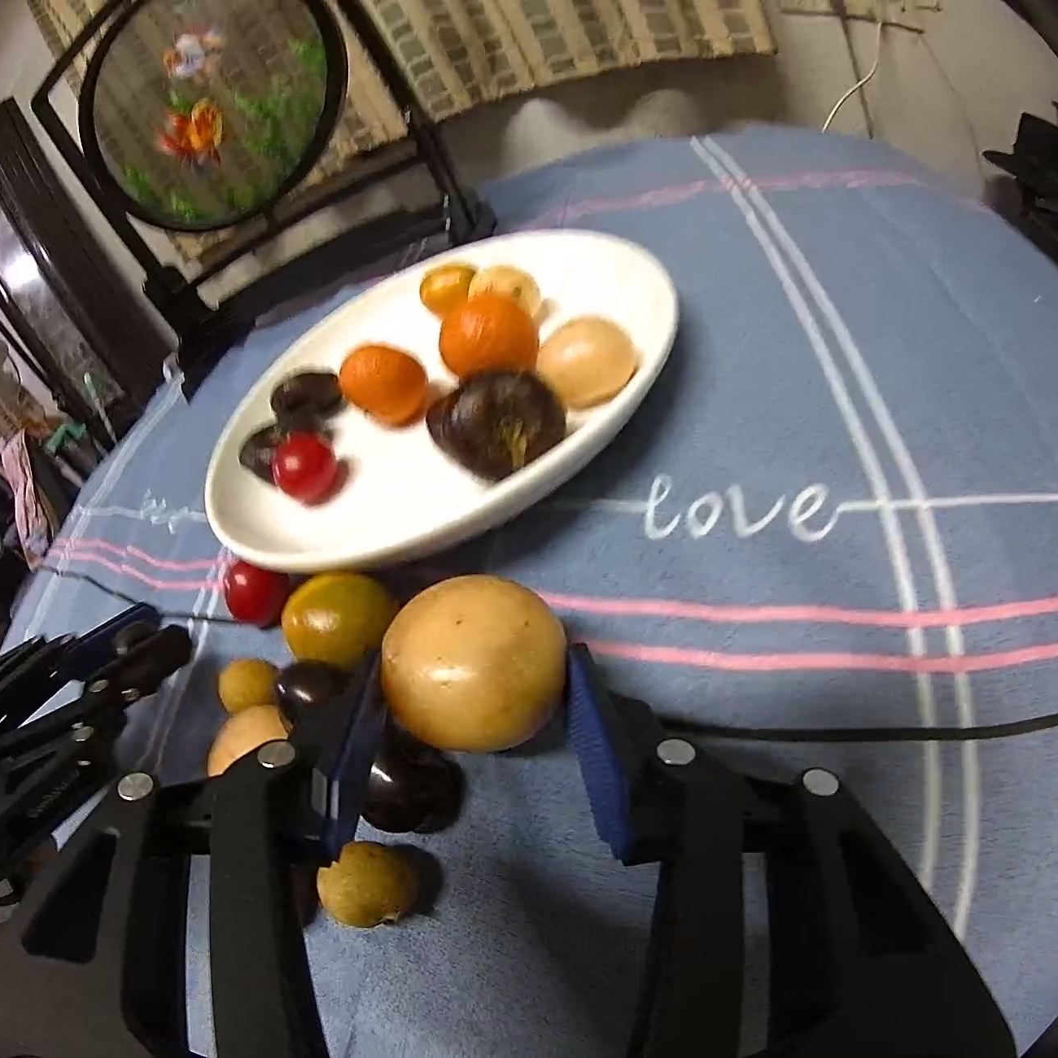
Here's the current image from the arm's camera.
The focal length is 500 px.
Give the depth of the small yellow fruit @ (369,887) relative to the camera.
Roughly 105 mm.
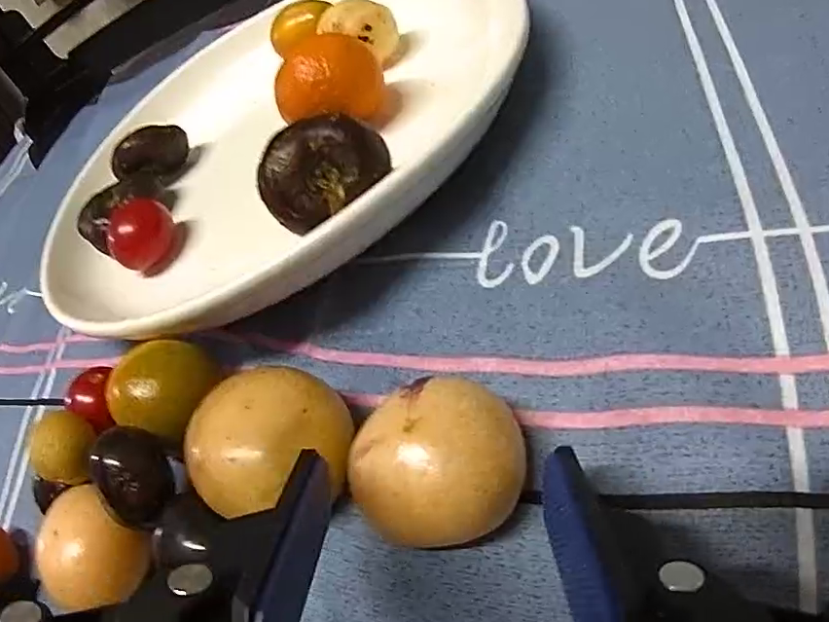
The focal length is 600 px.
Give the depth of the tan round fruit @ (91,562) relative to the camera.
Roughly 147 mm.
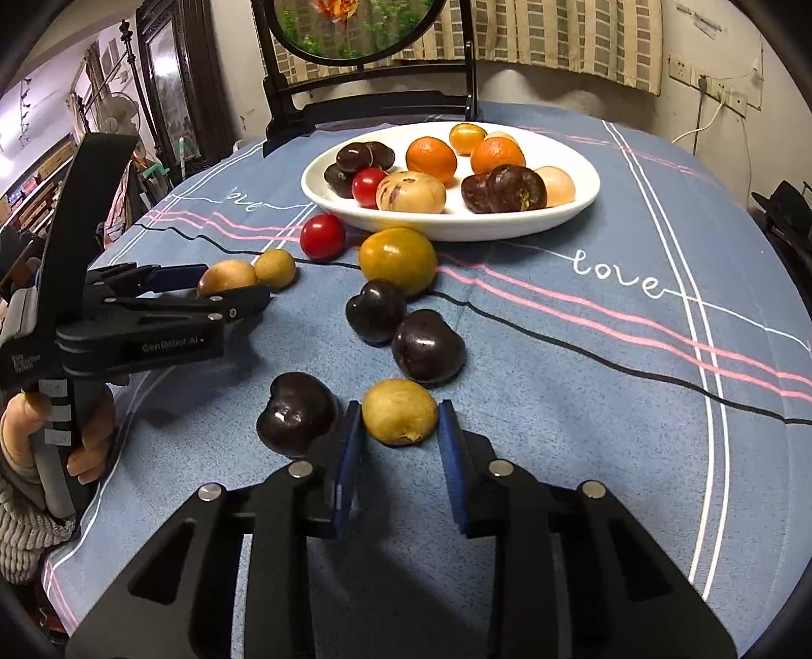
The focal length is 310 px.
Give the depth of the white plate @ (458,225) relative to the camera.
Roughly 158 mm.
